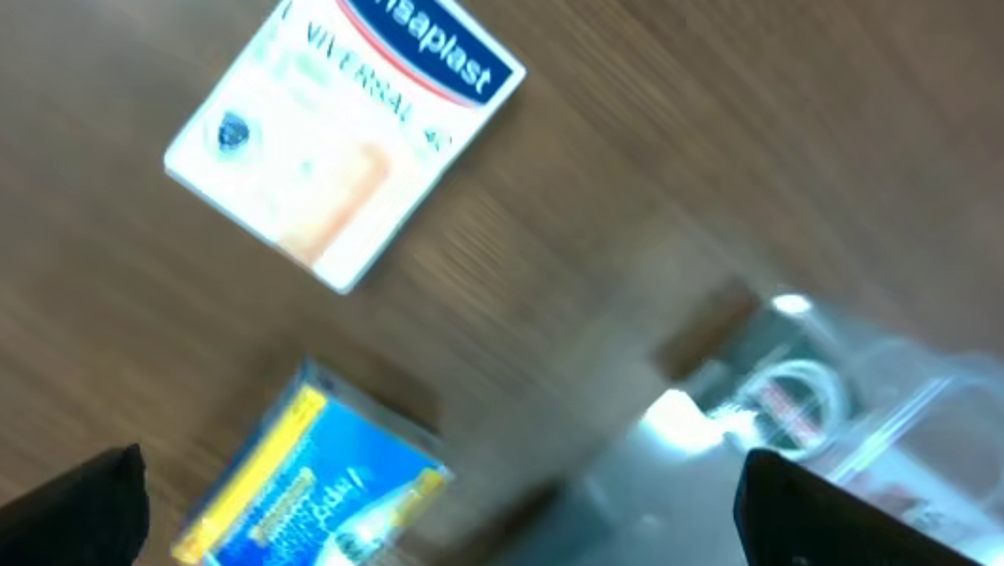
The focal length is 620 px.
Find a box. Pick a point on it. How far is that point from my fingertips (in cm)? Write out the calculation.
Where the fingertips would meet: at (439, 480), depth: about 9.5 cm
Box: at (371, 78), depth: about 21.3 cm
Ahead = object depth - fingertip depth = 21.3 - 9.5 = 11.8 cm
Right of the fingertips: about -2.5 cm
Down from the fingertips: about -9.8 cm
Distance = sqrt(ahead^2 + right^2 + down^2) = sqrt(11.8^2 + (-2.5)^2 + (-9.8)^2) = 15.5 cm
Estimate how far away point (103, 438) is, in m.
0.29
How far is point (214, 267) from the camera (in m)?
0.27
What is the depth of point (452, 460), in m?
0.32
